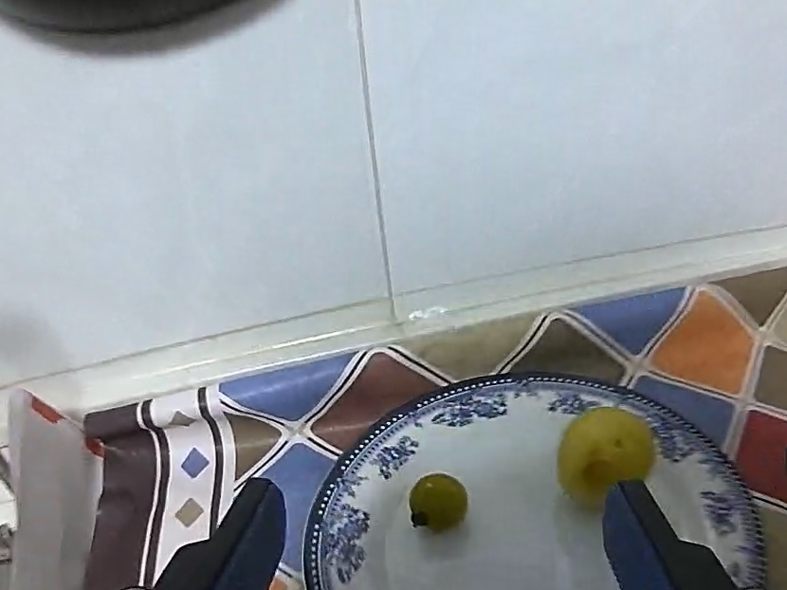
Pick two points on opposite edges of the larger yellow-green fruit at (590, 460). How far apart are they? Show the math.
Actual size ~ 5.1 cm
Edge pixels: (558, 481), (648, 424)
Apparent size = sqrt((648 - 558)**2 + (481 - 424)**2) = 107 px
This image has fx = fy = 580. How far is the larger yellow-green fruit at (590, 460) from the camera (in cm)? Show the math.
Depth = focal length * actual size / apparent size = 580 * 5.1 / 107 = 27.6 cm
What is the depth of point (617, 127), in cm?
31.6
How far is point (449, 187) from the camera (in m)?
0.310
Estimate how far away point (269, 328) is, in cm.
32.8
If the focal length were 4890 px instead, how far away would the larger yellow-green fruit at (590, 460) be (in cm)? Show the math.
Depth = focal length * actual size / apparent size = 4890 * 5.1 / 107 = 233.1 cm
